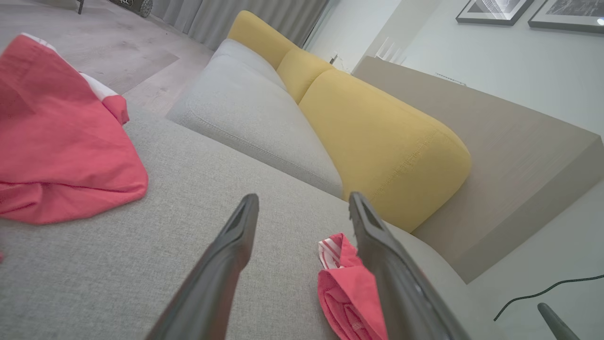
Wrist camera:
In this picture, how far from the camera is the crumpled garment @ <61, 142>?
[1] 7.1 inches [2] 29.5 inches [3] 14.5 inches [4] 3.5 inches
1
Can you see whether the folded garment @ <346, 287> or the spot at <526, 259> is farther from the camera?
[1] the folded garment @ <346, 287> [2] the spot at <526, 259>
2
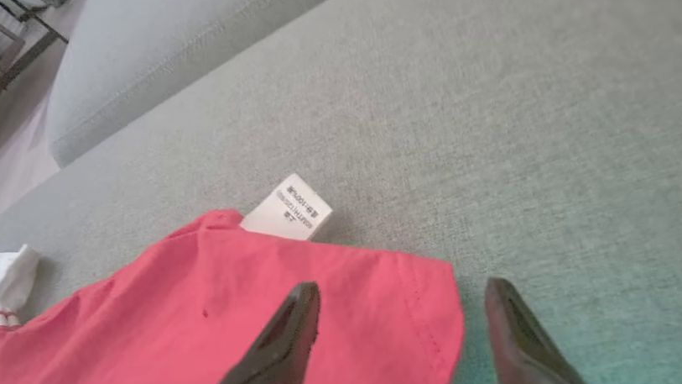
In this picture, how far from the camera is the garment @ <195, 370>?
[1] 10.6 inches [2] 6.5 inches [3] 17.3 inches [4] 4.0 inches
2
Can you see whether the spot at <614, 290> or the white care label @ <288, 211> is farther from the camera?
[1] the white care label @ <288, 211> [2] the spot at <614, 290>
1
